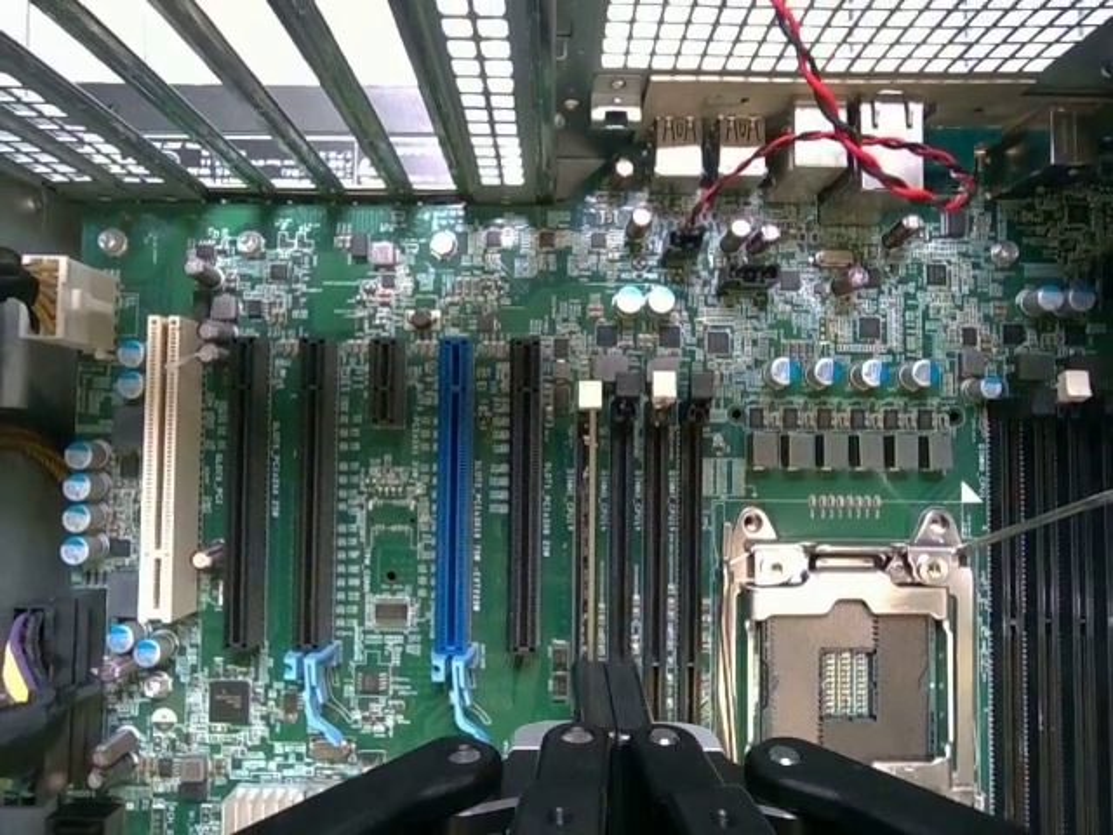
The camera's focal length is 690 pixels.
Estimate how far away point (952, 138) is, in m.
0.199
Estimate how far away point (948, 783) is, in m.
0.198
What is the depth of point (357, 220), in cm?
20.8
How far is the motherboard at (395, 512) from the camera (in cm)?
20.4
